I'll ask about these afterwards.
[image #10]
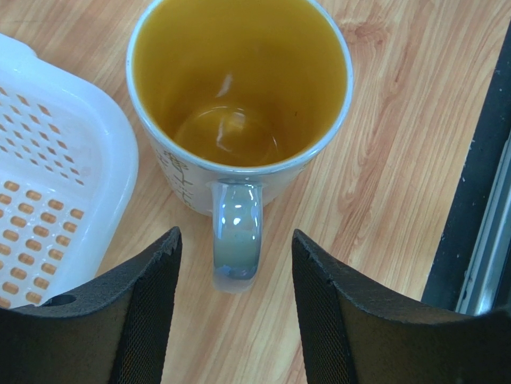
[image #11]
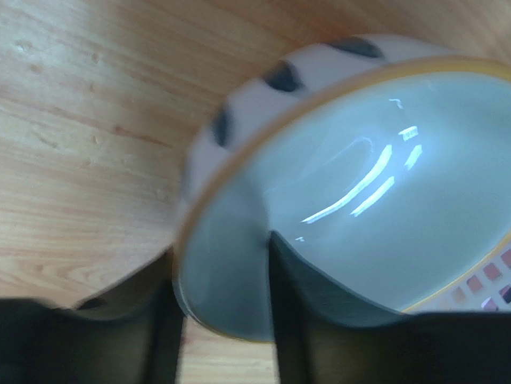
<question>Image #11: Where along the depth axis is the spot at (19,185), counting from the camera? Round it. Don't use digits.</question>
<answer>Twelve centimetres.</answer>
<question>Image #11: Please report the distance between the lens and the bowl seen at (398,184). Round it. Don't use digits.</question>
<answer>Fifteen centimetres.</answer>
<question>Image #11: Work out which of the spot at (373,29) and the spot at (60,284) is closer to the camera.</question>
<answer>The spot at (373,29).</answer>
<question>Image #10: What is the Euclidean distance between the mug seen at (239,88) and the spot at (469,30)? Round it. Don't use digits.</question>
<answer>Twenty-three centimetres.</answer>
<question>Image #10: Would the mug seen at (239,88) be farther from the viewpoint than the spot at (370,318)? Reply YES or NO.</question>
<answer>YES.</answer>
